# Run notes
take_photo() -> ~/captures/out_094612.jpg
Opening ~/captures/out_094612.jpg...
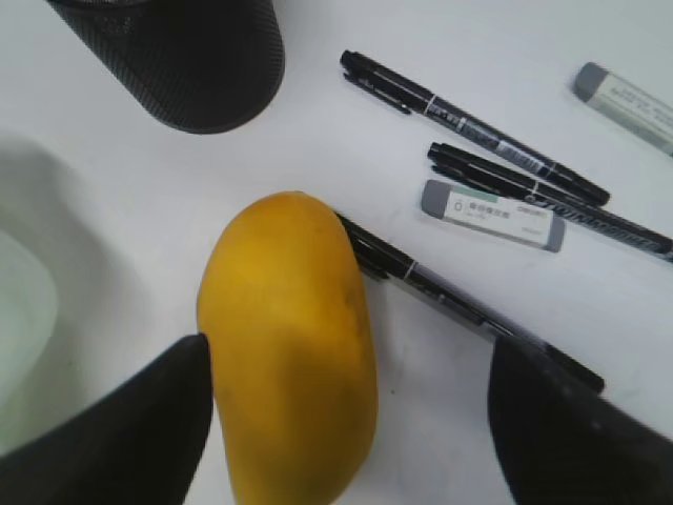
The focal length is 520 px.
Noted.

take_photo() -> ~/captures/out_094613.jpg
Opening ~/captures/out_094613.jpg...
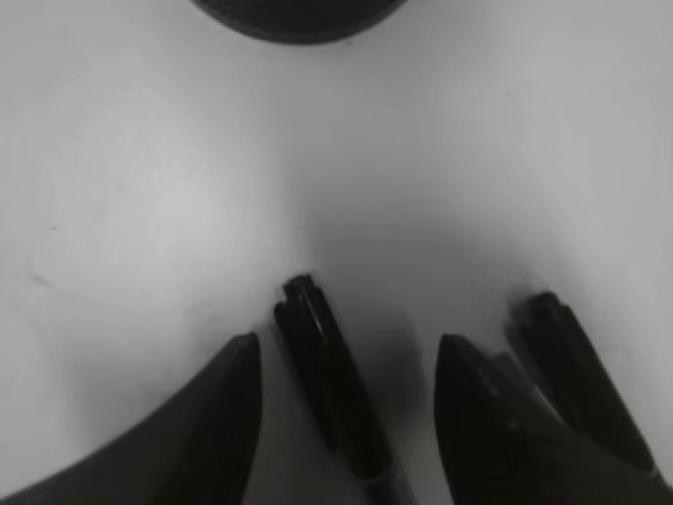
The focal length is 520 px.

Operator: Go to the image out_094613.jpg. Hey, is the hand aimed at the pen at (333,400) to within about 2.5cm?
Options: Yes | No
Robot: Yes
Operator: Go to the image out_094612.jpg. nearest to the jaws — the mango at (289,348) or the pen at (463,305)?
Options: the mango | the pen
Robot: the mango
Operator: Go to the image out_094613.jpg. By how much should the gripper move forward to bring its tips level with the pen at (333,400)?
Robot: 0.8cm
